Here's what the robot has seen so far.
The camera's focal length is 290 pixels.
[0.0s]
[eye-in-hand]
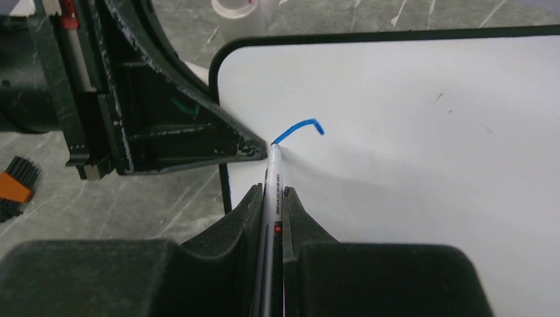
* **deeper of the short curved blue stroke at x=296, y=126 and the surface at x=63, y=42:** the short curved blue stroke at x=296, y=126
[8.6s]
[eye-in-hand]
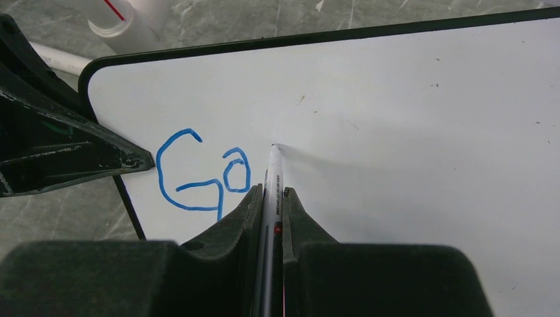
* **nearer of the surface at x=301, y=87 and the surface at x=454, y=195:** the surface at x=301, y=87
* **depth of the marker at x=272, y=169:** 15.9 centimeters
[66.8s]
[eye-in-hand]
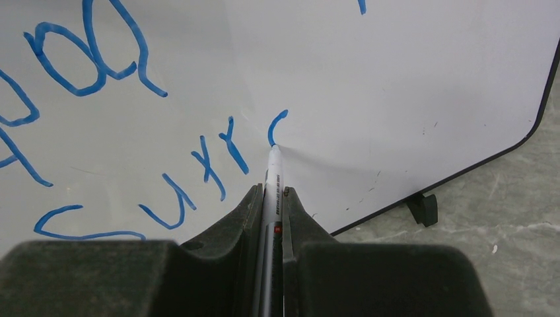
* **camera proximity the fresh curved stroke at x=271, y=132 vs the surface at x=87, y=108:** the surface at x=87, y=108
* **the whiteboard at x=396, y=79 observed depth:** 18.8 centimeters
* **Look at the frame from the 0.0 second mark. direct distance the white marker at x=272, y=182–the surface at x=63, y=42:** 11.6 centimeters
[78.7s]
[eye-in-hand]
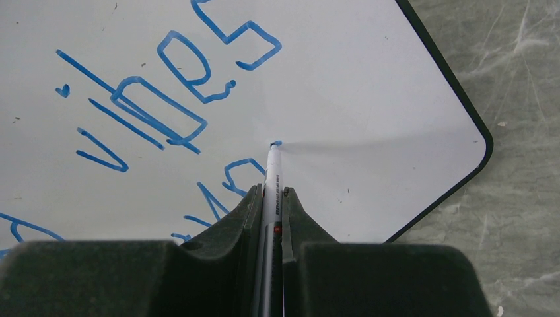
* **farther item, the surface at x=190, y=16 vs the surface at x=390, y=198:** the surface at x=390, y=198
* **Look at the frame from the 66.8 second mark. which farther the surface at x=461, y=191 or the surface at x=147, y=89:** the surface at x=461, y=191
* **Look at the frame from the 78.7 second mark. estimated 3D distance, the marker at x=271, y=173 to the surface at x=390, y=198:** 11.8 centimeters
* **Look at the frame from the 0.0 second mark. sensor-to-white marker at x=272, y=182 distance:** 14.6 centimeters
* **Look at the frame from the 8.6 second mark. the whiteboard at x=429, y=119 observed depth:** 19.0 centimeters
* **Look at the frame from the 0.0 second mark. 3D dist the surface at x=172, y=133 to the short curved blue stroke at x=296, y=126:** 7.5 centimeters
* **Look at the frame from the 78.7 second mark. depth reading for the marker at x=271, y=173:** 15.5 centimeters
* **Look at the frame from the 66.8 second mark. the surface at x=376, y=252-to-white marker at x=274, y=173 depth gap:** 12.2 centimeters
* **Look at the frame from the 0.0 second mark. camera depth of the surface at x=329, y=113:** 17.8 centimeters
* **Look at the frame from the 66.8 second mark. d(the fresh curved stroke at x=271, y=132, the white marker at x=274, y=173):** 3.6 centimeters
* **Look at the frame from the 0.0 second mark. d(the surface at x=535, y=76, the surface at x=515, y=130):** 3.3 centimeters
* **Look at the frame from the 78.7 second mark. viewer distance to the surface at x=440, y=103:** 19.3 centimeters
